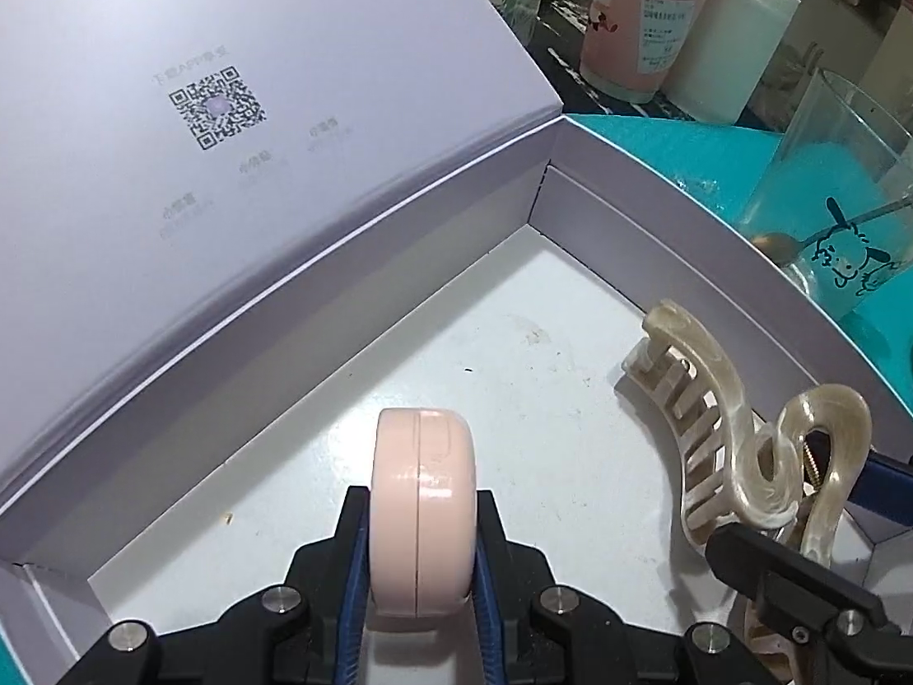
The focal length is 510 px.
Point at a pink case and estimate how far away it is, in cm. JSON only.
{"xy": [423, 474], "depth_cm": 9.5}
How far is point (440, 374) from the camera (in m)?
0.166
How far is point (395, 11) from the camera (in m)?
0.126
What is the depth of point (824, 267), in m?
0.154
